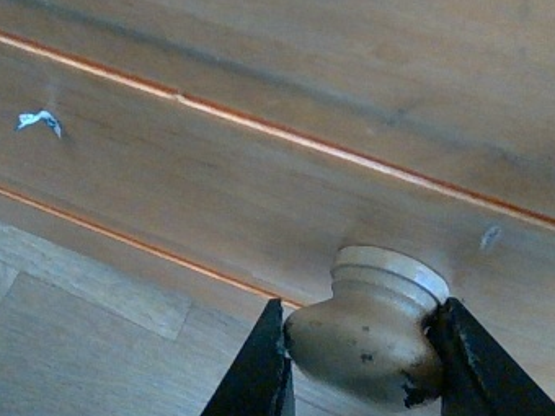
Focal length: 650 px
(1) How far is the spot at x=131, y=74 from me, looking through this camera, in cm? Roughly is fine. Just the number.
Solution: 8
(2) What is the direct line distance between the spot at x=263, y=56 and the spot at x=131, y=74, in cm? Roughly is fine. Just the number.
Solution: 2
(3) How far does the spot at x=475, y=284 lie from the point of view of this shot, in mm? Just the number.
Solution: 95
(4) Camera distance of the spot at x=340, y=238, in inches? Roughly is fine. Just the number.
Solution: 4
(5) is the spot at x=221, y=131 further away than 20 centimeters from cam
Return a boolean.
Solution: false
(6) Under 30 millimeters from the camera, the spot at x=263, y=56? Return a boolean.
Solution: false
